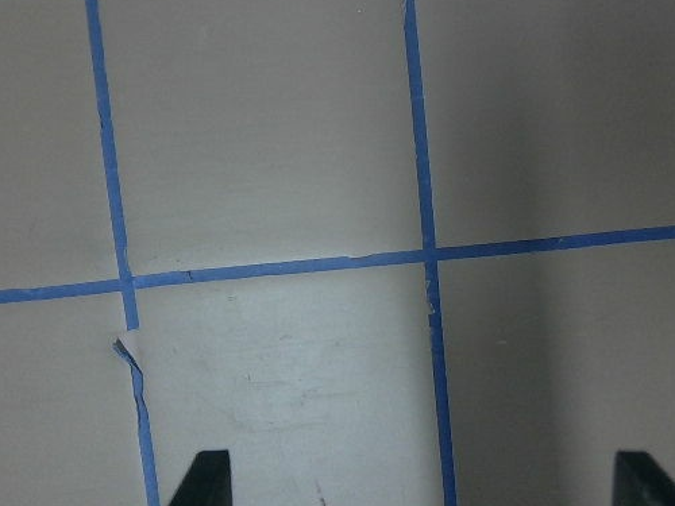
- range to the spot at (93, 278) (inches): 20.1
- distance camera to the spot at (220, 111) (inches): 19.1
- viewer distance to the spot at (246, 72) (inches): 19.0
- range to the spot at (594, 459) (inches): 19.6
- the spot at (223, 304) range from camera (inches): 19.9
